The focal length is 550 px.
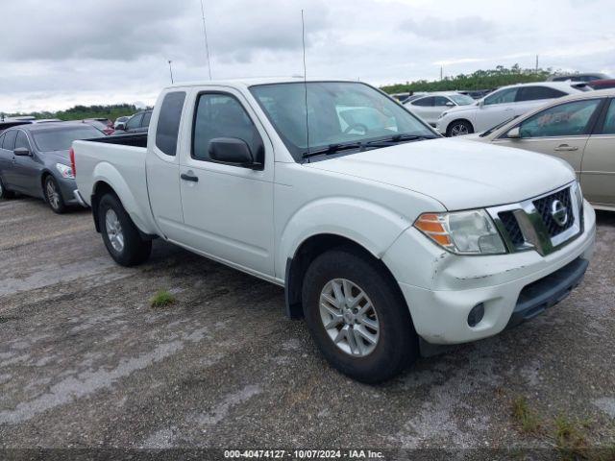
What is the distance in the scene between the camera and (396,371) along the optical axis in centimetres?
311

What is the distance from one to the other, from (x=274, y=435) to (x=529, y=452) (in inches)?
50.4

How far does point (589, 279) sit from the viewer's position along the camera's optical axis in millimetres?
4695

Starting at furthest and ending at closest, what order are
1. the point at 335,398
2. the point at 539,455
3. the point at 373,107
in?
the point at 373,107
the point at 335,398
the point at 539,455

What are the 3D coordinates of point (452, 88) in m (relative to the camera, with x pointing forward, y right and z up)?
(41.72, 11.04, 10.82)

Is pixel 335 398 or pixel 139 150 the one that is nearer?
pixel 335 398

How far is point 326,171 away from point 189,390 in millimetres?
1590

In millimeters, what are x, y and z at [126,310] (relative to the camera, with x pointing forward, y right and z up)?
(4730, -1568, -695)

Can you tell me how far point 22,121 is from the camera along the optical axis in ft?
55.6

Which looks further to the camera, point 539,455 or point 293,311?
point 293,311

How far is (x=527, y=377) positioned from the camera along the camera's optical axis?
3.26m

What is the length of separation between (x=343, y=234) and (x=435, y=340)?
762 mm

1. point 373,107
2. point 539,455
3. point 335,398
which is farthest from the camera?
point 373,107

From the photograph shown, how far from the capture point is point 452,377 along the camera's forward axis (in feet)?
11.0

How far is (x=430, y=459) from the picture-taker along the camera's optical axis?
265 cm

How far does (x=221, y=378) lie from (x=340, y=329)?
2.72 feet

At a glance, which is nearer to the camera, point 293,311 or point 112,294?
point 293,311

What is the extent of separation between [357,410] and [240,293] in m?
2.08

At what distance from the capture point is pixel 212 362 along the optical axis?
12.1 feet

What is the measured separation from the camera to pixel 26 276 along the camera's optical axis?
5.91 meters

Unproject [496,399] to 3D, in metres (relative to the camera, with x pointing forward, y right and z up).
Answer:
(3.09, 1.07, -0.95)

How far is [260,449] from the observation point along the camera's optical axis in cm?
280

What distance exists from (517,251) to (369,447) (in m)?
1.27
